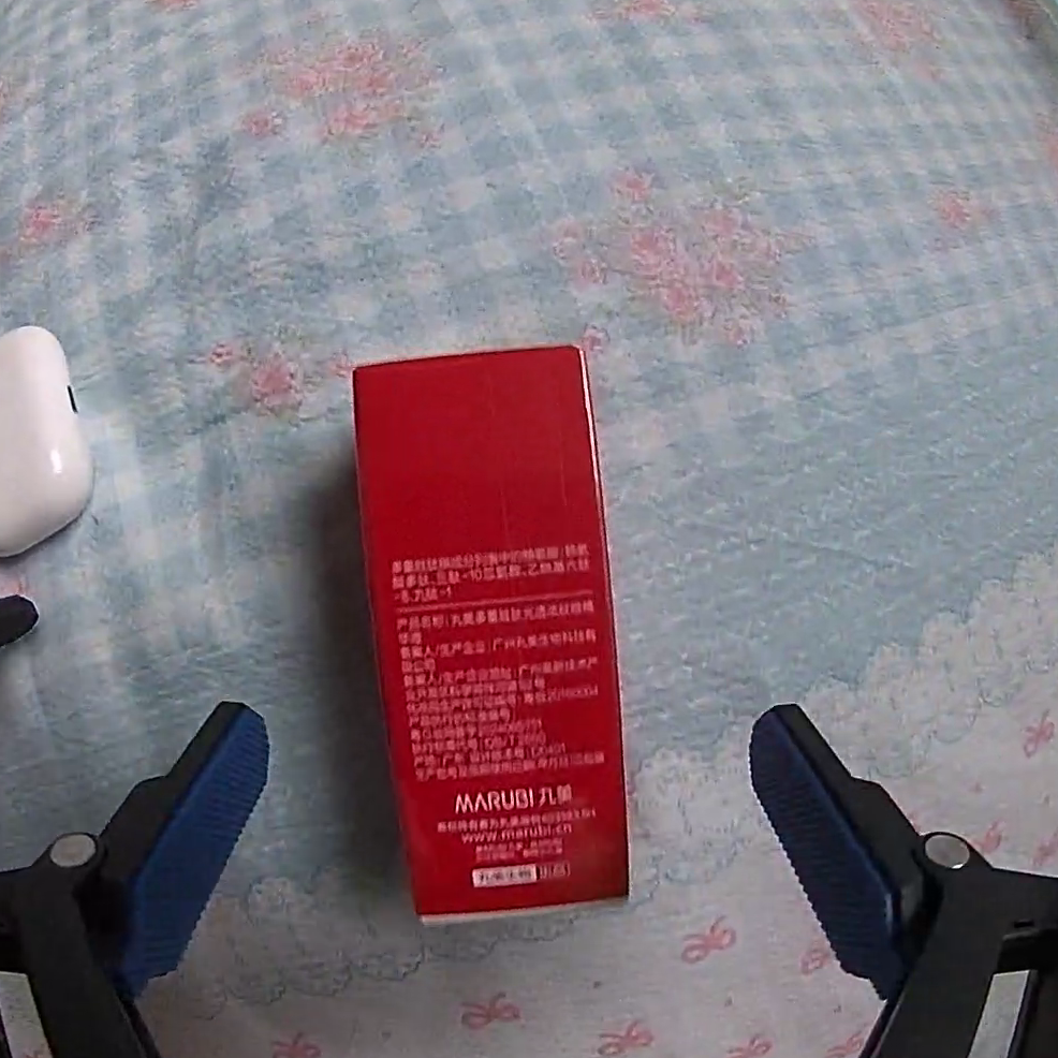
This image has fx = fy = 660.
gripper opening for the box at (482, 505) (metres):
0.037
